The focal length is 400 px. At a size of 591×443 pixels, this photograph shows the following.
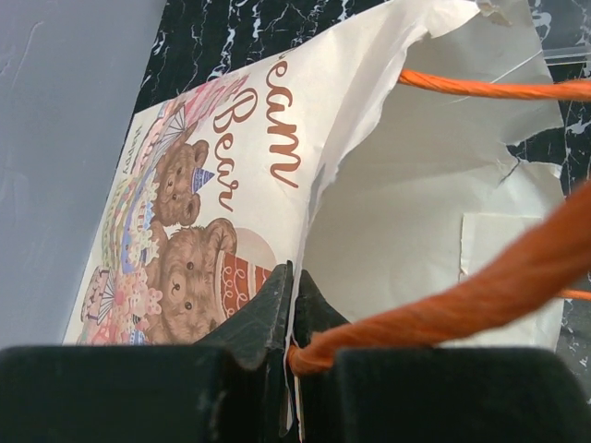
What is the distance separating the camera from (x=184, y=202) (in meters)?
0.189

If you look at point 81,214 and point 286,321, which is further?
point 81,214

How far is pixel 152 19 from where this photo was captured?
53.8cm

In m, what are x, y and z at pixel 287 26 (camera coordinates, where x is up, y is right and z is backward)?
(0.219, -0.008, -0.448)

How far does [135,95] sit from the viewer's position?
499 millimetres

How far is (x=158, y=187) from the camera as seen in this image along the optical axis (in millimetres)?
209

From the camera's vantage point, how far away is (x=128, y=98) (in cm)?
49.7

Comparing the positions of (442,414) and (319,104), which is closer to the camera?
(442,414)

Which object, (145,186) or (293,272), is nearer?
(293,272)

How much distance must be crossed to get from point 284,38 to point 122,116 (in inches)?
8.63

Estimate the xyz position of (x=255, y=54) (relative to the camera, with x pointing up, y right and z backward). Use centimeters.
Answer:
(18.7, -4.5, -44.8)

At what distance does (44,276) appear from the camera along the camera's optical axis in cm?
42.6

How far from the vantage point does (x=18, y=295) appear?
15.85 inches

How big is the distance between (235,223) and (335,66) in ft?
0.240

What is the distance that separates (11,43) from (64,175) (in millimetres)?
136

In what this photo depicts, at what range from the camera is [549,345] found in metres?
0.255

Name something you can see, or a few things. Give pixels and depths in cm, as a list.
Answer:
- paper bag (219, 175): 17.5 cm

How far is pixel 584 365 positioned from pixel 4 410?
0.310 metres
